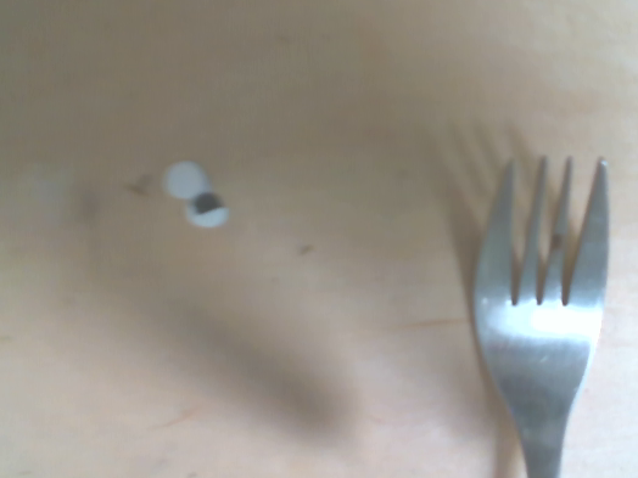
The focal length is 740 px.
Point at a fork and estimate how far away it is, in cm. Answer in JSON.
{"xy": [538, 332], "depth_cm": 17.0}
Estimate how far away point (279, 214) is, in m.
0.169
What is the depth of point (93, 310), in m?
0.173
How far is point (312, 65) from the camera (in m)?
0.165
